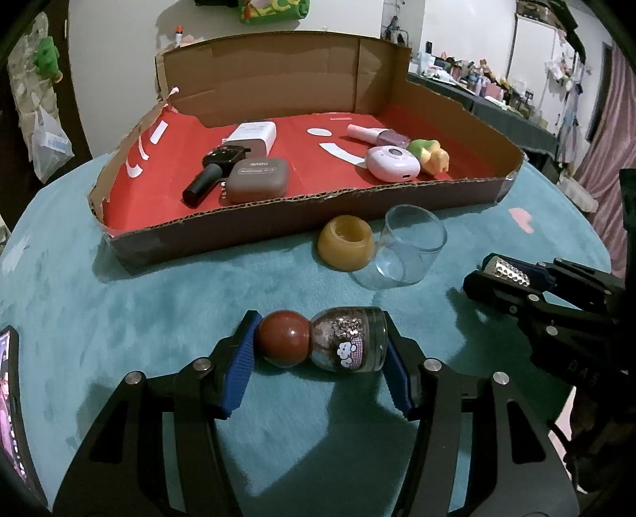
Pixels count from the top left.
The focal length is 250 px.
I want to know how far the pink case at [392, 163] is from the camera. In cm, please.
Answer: approx. 19.7 centimetres
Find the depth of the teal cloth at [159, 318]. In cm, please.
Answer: approx. 11.7 centimetres
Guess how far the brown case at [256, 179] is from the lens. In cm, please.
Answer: approx. 17.4 centimetres
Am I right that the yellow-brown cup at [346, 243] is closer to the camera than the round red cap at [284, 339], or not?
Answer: no
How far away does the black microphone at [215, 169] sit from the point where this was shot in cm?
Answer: approx. 18.8 centimetres
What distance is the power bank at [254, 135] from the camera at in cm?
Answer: approx. 21.4 centimetres
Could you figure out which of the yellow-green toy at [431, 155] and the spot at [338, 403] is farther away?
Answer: the yellow-green toy at [431, 155]
